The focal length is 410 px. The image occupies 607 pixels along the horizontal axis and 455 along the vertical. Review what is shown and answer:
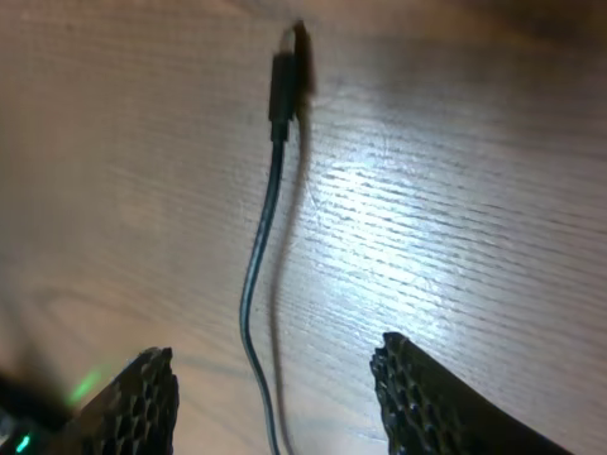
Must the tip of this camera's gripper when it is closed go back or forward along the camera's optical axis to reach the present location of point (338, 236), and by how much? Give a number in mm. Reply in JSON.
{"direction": "forward", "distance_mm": 71}

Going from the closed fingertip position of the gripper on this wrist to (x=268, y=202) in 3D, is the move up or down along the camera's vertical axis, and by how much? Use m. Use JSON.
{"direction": "up", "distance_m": 0.044}

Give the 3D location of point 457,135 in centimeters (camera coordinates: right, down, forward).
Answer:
(4.7, -2.8, 13.2)

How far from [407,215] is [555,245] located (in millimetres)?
45

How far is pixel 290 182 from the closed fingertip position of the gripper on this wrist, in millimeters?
86

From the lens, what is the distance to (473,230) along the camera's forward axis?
0.14m

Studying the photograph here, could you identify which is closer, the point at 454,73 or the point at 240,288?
the point at 454,73

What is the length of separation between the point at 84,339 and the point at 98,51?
22.0 centimetres

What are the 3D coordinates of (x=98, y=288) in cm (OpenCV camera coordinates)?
(-13.4, 4.0, 25.5)

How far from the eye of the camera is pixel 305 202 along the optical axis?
16.4cm

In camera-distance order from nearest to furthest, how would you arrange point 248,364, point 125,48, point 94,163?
point 125,48
point 94,163
point 248,364

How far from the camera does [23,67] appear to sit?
190 millimetres

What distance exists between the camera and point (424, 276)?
159 millimetres

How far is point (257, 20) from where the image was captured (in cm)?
13.7

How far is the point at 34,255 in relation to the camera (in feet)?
0.88

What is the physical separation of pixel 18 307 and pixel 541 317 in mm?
364

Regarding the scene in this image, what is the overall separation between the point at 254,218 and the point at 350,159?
52 mm

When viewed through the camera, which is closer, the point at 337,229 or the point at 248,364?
the point at 337,229

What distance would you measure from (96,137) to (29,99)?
0.153ft

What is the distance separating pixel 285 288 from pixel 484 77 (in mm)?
115

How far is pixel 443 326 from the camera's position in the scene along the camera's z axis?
167mm

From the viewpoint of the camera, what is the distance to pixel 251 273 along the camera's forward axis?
0.19m

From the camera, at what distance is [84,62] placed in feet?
0.57

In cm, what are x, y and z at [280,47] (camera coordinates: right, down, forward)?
(-0.8, -6.1, 13.9)

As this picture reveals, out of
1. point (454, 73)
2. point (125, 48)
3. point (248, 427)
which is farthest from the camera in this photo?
point (248, 427)

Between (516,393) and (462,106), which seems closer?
(462,106)

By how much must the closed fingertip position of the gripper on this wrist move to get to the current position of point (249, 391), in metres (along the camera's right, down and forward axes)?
(-0.021, 0.062, 0.145)
